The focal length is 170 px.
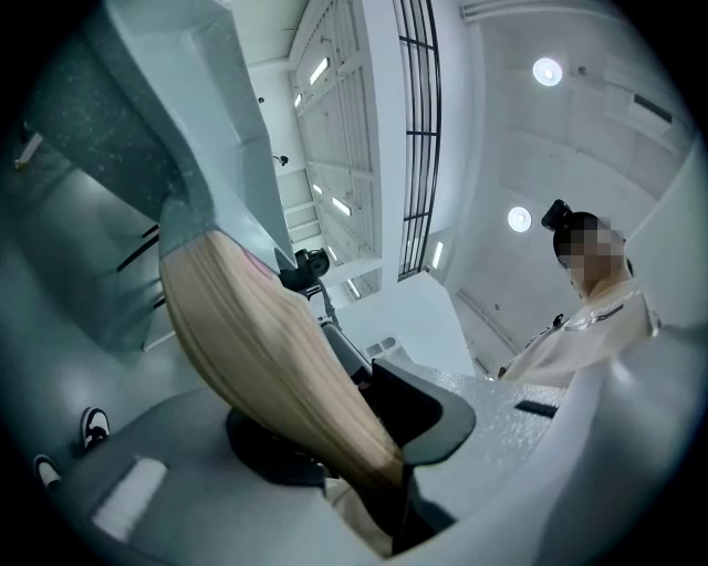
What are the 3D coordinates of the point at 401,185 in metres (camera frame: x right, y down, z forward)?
(0.720, -1.487, 2.323)

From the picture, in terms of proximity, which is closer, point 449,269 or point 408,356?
point 408,356

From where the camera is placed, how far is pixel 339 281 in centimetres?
310.0

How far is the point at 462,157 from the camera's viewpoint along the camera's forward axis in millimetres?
2648

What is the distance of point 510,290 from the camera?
3.581 m

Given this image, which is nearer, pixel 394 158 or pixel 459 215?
pixel 394 158

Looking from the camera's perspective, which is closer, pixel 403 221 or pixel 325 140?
pixel 403 221

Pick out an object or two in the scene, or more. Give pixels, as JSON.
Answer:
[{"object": "pale wooden handle", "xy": [266, 355]}]

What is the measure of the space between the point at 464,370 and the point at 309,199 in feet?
23.880

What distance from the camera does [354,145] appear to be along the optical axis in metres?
2.716

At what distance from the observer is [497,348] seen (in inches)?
172.60

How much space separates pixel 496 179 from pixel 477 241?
71.95 inches

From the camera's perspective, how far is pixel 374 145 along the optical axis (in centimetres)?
192.9

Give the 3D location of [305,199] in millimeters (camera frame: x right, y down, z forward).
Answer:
(-1953, -3295, 6195)

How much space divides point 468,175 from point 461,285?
12.318 ft

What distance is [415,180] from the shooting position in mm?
2563

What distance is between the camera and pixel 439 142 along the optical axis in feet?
7.108

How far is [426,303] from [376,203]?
2.292 m
